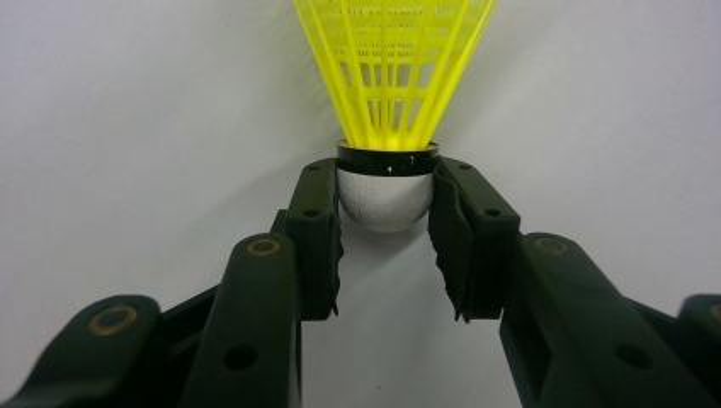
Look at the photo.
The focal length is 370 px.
nearer of the point at [543, 206] and the yellow shuttlecock @ [386, 198] = The yellow shuttlecock @ [386, 198].
deeper object, the point at [363, 186] vs the point at [647, 262] = The point at [647, 262].
lens-to-point at [335, 174] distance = 94 millimetres.
distance camera to the point at [650, 46] = 126 millimetres.
